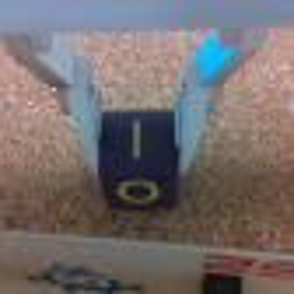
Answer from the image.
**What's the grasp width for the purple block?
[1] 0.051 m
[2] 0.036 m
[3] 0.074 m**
2

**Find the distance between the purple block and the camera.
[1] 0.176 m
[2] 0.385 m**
1

